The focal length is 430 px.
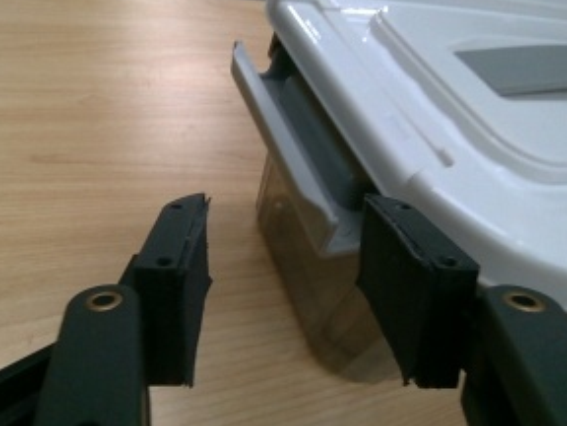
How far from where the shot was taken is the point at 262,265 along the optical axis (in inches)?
9.46

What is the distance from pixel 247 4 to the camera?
1.490ft

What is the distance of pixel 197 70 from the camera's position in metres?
0.347

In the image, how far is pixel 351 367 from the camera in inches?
8.15

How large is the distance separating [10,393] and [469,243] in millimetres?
97

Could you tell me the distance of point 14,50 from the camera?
298mm

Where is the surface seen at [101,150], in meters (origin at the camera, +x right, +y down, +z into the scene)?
(-0.115, -0.039, 0.259)

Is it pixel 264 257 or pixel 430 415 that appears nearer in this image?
pixel 430 415

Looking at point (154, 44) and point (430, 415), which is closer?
point (430, 415)

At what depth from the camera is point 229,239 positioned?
245 millimetres

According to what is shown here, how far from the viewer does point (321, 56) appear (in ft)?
0.528

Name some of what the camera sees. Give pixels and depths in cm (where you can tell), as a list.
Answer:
- white lidded box (499, 117)
- wooden table (8, 117): 25.5 cm

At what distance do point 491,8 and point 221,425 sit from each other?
239mm

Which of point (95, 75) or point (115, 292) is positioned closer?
point (115, 292)

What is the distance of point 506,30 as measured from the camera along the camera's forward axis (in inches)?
8.56

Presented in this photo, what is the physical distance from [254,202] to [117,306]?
20.3 cm

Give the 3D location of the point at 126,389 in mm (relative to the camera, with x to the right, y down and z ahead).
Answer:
(-20, 22, 53)

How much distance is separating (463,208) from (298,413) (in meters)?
0.133
